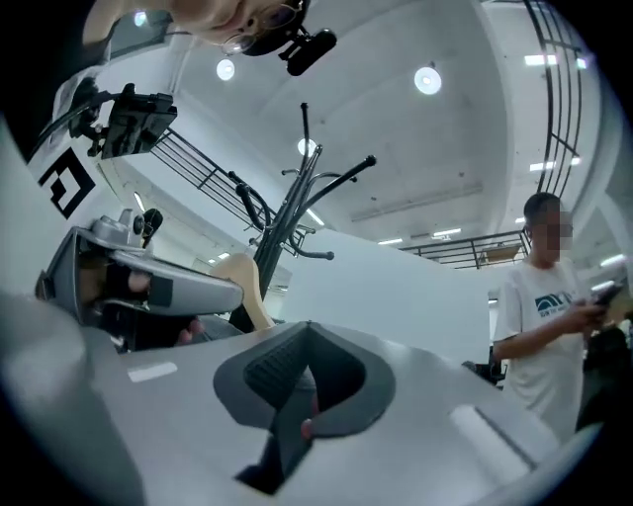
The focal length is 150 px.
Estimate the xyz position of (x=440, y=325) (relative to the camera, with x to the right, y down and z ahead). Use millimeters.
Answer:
(1578, 955, 1418)

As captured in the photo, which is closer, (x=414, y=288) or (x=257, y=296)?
(x=257, y=296)

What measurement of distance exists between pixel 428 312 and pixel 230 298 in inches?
91.23

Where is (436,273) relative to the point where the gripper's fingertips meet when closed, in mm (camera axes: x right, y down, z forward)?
(1812, 298, 1728)

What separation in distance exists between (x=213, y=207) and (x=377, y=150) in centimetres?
479.1

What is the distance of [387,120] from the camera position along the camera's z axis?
2.908 meters

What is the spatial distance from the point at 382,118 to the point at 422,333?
185.28 inches

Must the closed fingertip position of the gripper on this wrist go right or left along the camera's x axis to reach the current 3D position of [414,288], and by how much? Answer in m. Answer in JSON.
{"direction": "right", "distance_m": 1.474}

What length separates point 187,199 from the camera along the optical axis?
107.29 inches

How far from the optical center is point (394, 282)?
2.161 metres

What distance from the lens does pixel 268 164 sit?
439.7 cm

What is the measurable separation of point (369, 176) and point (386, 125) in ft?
5.631

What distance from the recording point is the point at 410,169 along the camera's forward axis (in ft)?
12.563

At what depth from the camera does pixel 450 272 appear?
1713 millimetres

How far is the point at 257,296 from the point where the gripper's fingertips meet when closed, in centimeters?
10.0

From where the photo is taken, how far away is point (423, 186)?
4.087 meters

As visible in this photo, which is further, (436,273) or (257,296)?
(436,273)

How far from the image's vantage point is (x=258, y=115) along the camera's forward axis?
310.7 cm

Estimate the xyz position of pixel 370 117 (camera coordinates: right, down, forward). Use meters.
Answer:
(1.445, -3.449, 2.976)

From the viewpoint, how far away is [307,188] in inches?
15.61

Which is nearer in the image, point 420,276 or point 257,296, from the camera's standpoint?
point 257,296

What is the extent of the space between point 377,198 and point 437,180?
2.168 meters

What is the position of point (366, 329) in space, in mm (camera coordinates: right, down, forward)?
(761, 1180, 1977)

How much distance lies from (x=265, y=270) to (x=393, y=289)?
7.604ft
